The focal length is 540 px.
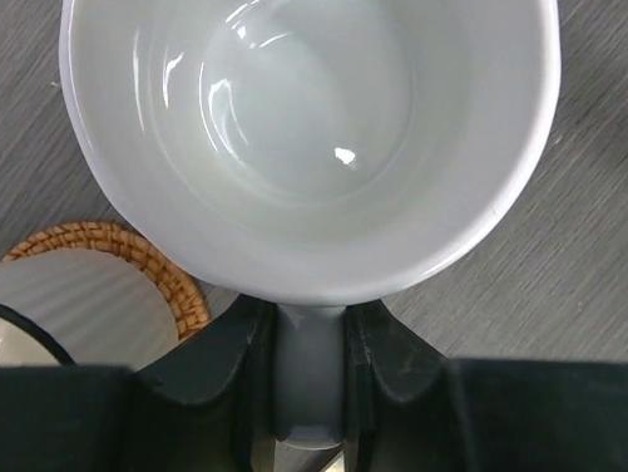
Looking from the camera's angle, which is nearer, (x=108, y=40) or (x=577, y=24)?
(x=108, y=40)

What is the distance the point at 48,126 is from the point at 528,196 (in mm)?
213

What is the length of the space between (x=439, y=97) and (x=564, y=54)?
0.488 feet

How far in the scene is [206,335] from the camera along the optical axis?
3.74 inches

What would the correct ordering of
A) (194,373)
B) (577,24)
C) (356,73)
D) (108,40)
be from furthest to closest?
(577,24) > (356,73) > (108,40) > (194,373)

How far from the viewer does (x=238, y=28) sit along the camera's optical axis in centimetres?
11.9

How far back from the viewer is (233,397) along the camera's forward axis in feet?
0.20

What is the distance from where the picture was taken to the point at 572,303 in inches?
9.68

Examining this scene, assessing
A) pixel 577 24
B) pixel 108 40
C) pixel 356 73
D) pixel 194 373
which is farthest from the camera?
pixel 577 24

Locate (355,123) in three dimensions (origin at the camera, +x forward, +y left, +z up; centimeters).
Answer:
(12.4, -1.0, 2.6)

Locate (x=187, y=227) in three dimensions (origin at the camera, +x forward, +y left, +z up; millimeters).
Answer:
(105, 24, 2)

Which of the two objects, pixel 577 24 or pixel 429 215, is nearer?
pixel 429 215

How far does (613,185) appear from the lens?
0.784 ft

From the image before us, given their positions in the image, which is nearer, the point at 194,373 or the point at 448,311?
the point at 194,373

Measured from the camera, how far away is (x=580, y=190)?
239 mm

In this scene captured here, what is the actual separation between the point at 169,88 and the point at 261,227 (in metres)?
0.04

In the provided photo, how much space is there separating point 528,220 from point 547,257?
0.02 m

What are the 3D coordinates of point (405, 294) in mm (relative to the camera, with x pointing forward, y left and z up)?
(245, -41, -26)

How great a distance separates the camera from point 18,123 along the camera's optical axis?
0.23m

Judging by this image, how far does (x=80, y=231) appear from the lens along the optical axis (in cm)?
23.5

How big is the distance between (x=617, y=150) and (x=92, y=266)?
0.741 ft

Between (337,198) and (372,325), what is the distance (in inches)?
1.39

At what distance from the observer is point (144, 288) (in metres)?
0.22
